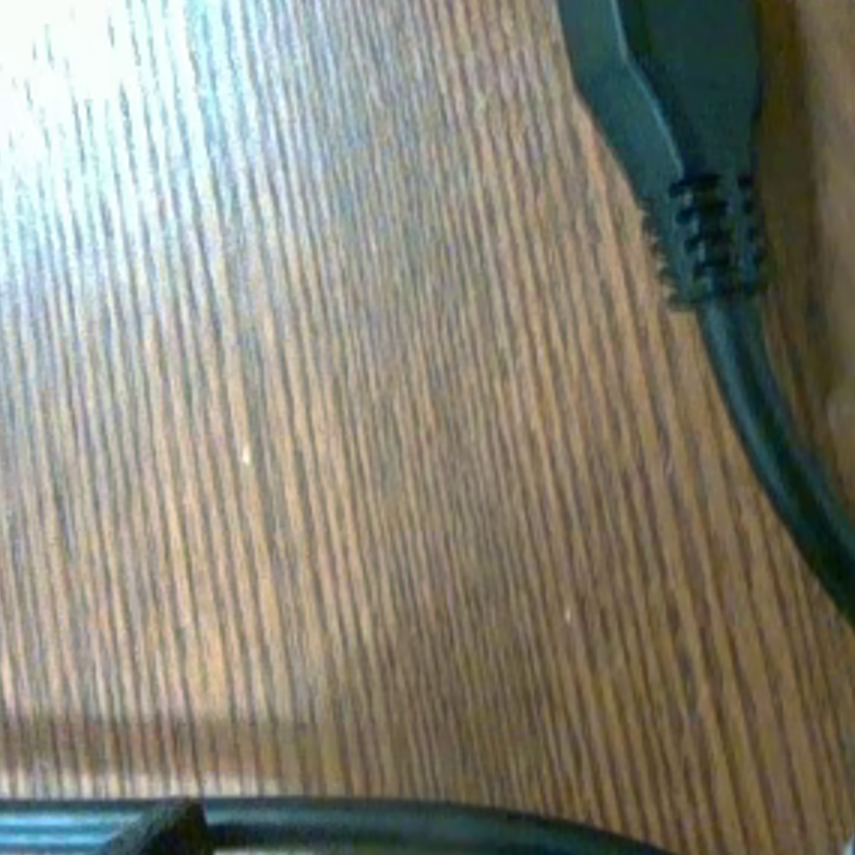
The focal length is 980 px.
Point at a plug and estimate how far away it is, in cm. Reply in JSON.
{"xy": [658, 13], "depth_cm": 10.3}
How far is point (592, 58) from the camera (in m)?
0.105
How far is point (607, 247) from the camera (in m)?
0.113
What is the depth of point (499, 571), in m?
0.111
